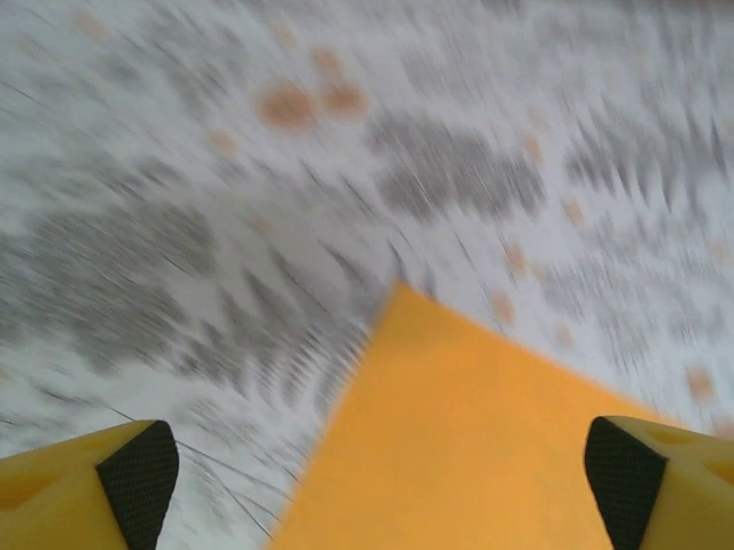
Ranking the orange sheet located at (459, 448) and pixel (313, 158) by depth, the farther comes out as pixel (313, 158).
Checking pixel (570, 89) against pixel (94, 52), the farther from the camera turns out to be pixel (570, 89).
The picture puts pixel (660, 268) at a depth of 12 inches.
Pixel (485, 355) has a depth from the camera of 10 inches.
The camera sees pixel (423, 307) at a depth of 11 inches.
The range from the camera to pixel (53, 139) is 11 inches.
